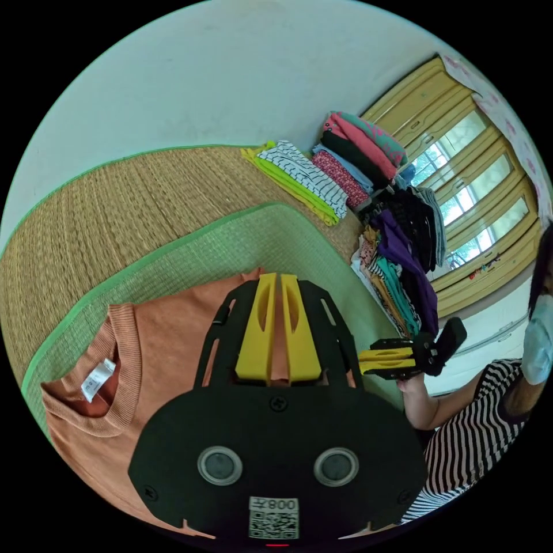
How distant is pixel (202, 222) from pixel (177, 208), in inches? Digits only.
2.2

How distant is pixel (346, 182) from pixel (220, 280), in inches? Digits only.
29.9

How distant is pixel (180, 306) from pixel (260, 156), in inches? Digits only.
19.7

